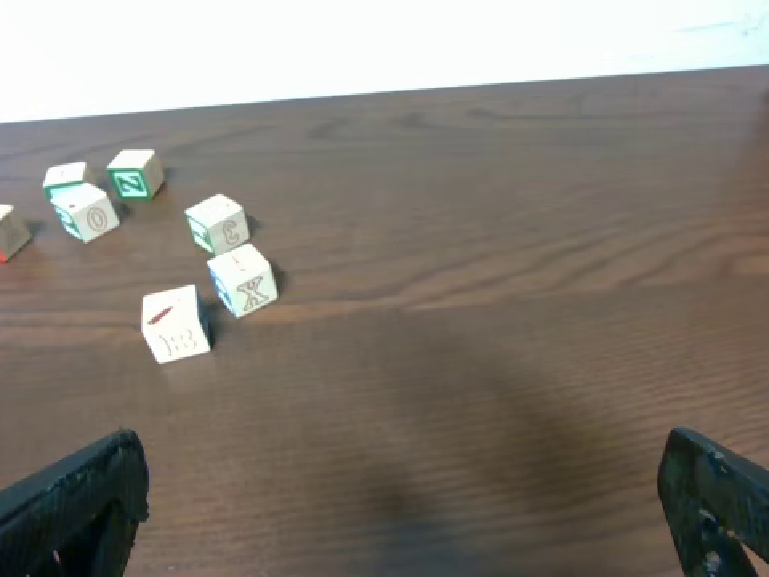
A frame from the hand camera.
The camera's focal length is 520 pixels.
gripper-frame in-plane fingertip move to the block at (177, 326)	Left 12.2 cm / down 6.9 cm
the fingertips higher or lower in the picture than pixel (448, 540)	Higher
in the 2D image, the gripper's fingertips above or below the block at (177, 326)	Below
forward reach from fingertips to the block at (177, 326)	18.1 cm
